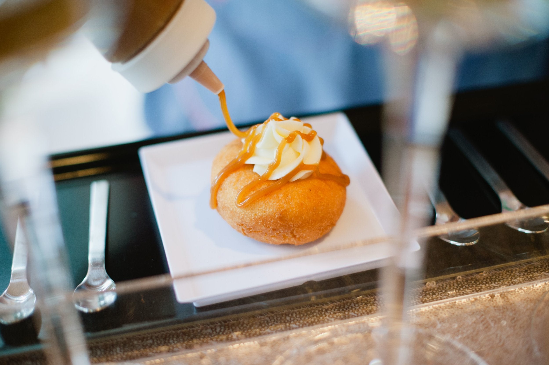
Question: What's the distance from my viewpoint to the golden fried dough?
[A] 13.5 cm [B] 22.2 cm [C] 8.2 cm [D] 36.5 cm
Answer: [D]

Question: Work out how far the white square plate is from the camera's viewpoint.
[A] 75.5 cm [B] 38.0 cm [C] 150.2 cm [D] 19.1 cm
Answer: [B]

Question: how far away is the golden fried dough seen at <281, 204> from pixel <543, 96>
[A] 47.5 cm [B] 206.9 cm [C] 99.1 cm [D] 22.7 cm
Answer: [D]

